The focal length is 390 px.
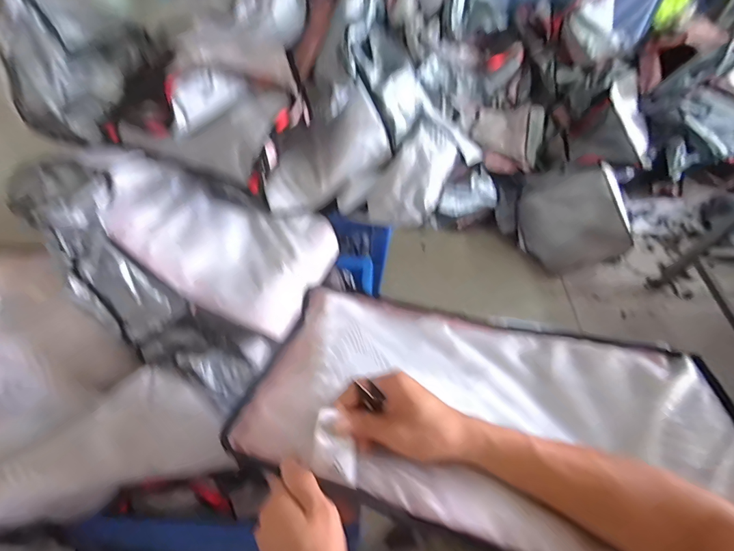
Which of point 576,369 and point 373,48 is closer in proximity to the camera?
point 576,369

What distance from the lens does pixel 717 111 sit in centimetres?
173.8

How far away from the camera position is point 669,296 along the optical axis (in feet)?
5.21

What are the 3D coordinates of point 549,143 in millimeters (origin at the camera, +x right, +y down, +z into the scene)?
(741, -535, 1593)

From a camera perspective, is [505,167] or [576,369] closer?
[576,369]

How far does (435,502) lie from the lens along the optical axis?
1.201 ft

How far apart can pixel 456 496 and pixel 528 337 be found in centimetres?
31.5

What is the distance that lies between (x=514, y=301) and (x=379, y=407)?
1.18 m

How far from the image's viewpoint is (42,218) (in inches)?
26.31

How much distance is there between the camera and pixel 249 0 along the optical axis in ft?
2.43

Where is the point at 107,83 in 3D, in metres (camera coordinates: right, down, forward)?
(-0.529, -0.393, 0.799)

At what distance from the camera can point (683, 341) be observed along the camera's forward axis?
1453 millimetres

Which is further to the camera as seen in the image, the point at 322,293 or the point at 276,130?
the point at 276,130

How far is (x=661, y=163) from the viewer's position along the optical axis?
1674mm

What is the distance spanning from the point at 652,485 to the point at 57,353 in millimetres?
985

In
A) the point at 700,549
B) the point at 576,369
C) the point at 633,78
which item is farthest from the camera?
the point at 633,78

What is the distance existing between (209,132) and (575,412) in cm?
76.9

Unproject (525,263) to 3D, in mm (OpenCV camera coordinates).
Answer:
(638, -48, 1572)

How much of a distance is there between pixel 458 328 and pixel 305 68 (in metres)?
0.63

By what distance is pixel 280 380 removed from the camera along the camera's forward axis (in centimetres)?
46.1

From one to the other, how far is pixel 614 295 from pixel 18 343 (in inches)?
72.31

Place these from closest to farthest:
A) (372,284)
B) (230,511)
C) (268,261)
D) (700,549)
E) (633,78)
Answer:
(700,549)
(230,511)
(268,261)
(372,284)
(633,78)

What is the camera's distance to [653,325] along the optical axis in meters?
1.49
